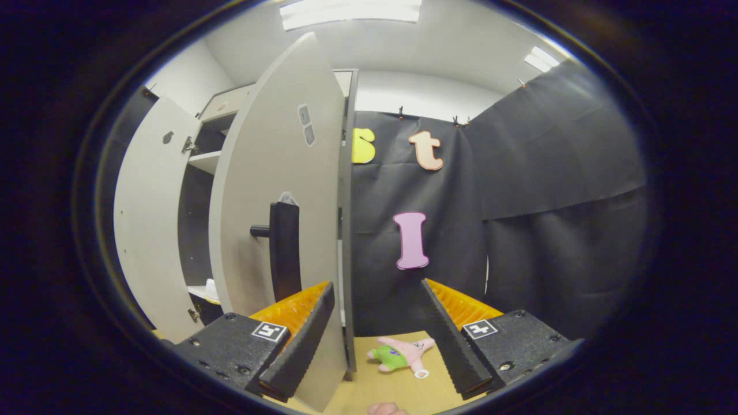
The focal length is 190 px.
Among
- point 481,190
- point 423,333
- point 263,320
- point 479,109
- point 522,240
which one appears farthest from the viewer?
point 479,109

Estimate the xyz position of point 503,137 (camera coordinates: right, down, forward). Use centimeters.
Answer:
(70.3, -44.6, 71.0)

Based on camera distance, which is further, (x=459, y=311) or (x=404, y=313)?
(x=404, y=313)

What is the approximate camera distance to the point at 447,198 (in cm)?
91.1

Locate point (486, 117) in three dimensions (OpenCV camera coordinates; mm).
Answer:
(691, -640, 801)

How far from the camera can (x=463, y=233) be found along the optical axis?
2.906 ft

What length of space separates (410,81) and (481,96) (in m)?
0.720

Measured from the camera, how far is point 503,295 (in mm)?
707

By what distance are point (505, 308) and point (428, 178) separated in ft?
3.063

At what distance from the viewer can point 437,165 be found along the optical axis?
0.936m

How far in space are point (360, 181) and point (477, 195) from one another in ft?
2.149

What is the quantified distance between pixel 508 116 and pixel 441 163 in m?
0.524

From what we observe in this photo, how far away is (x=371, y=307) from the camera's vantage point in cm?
80.5

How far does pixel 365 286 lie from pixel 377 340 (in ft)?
1.018

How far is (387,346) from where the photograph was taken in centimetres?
51.8

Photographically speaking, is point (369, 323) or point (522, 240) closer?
point (522, 240)

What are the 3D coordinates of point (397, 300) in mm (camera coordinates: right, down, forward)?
(136, 498, 821)

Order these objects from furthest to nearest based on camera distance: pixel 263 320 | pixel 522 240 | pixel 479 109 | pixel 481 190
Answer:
pixel 479 109 > pixel 481 190 > pixel 522 240 > pixel 263 320

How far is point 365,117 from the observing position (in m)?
0.995

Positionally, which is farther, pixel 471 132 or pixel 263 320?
pixel 471 132

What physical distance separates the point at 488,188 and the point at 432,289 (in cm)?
97.3

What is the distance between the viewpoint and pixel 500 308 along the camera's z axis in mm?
703

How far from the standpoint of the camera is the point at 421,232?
0.871 m
